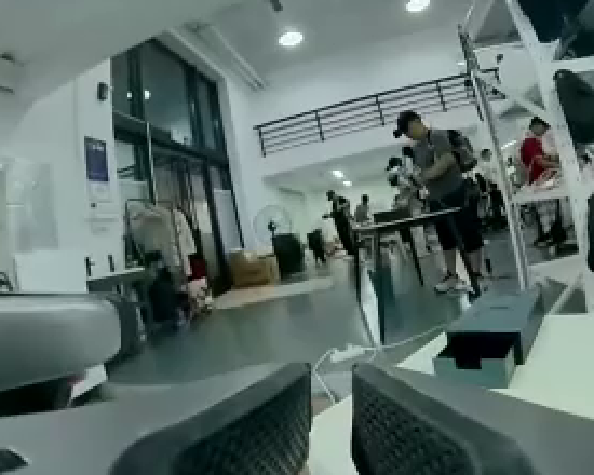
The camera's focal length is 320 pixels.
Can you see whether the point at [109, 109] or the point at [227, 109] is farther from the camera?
point at [227, 109]
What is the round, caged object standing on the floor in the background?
A fan
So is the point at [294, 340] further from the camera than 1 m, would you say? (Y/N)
Y
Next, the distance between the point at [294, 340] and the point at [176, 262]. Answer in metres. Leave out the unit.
1.93
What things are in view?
There are several people, a table, a fan, boxes, a clothes rack, a metal railing, a white shelf frame and dark gripper jaws.
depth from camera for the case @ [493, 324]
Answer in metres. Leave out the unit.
0.55
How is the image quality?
The image is soft and slightly blurry, with a cool greenish tint and bright ceiling lights.
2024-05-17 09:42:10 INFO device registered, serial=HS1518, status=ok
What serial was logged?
HS1518
